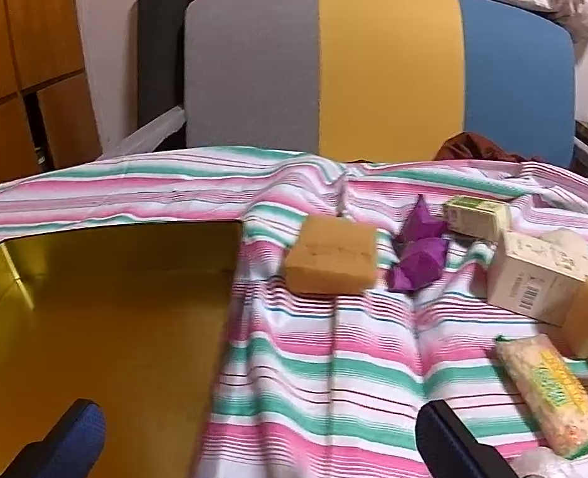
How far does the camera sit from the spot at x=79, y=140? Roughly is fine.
1.23 metres
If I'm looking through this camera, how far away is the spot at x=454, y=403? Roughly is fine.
0.21 metres
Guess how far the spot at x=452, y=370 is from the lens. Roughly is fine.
0.23 metres
